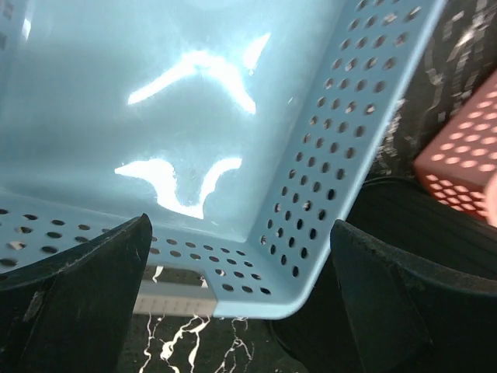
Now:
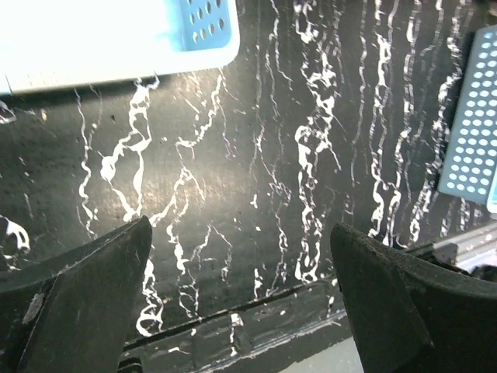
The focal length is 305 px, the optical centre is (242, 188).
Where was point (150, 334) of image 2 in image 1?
out of view
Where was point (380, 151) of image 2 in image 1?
hidden
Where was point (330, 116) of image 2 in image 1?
hidden
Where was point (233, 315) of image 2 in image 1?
out of view
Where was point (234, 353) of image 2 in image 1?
out of view
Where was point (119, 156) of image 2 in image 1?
[179, 339]
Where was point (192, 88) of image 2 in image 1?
hidden
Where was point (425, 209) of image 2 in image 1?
hidden
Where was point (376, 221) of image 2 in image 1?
hidden
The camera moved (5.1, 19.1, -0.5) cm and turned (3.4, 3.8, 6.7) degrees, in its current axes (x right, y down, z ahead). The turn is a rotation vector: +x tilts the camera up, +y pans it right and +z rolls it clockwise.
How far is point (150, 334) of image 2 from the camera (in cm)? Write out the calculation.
Match in image 1: out of view, so can't triangulate
Estimated depth ≈ 32.5 cm
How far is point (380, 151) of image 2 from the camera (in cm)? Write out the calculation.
Match in image 1: hidden, so can't triangulate
Estimated depth ≈ 43.7 cm
